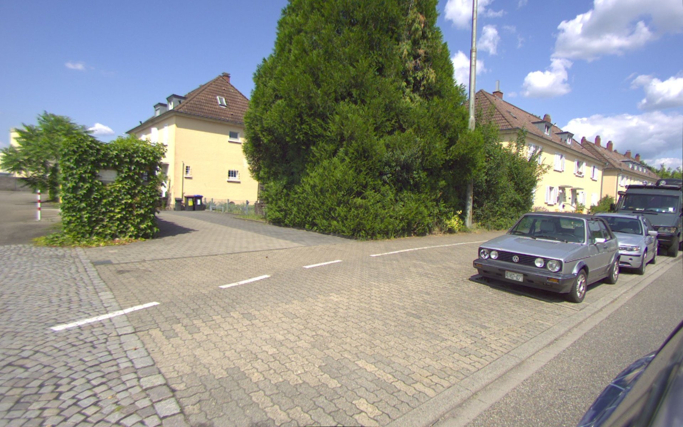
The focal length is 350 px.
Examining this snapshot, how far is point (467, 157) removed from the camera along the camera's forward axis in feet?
44.4

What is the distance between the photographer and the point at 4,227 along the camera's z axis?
992 centimetres

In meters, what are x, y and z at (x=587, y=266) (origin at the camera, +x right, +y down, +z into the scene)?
(4.26, 0.93, 6.01)

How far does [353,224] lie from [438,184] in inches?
162

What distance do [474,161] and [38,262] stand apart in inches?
524

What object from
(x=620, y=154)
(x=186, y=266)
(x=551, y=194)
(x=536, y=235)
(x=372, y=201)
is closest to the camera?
(x=186, y=266)

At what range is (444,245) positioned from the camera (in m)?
10.8

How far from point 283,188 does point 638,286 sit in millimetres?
11081

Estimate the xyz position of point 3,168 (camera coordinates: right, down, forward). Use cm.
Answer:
(-1933, -228, 2043)

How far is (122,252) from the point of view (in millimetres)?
7774

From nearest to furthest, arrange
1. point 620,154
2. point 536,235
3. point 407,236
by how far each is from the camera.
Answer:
point 536,235, point 407,236, point 620,154

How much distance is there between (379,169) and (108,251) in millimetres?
7950

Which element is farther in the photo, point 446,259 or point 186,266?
point 446,259

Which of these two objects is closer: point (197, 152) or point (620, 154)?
point (197, 152)

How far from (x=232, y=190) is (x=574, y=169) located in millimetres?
30324

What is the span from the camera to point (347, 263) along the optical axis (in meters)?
7.44

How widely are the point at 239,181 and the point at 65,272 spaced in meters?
21.6

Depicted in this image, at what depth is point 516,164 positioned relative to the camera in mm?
19647

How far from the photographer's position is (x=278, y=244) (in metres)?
9.86

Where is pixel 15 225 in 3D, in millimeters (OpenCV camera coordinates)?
(-9387, 454, 10295)

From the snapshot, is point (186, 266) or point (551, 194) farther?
point (551, 194)

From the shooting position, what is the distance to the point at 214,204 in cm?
2466

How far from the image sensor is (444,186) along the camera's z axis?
1376 centimetres
